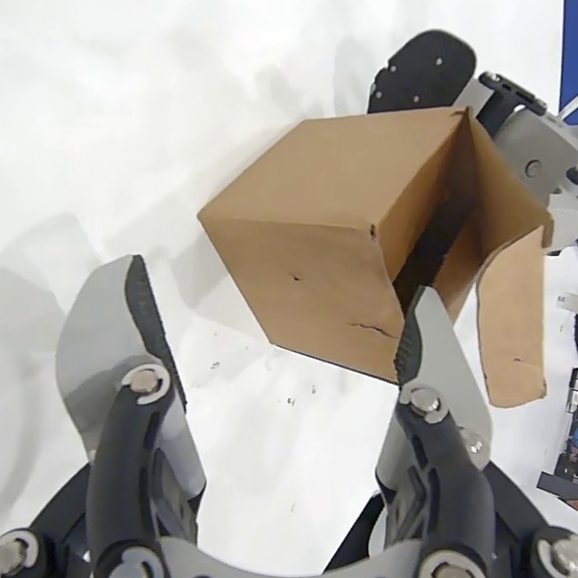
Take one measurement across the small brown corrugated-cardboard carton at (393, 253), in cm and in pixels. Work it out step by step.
Real size ≈ 11.8 cm
Opposite edges: (215, 246), (543, 260)
Size in pixels = √((543 - 215)² + (260 - 246)²) = 328 px
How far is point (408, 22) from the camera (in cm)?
26.8
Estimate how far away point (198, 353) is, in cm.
18.5
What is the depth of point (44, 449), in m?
0.141
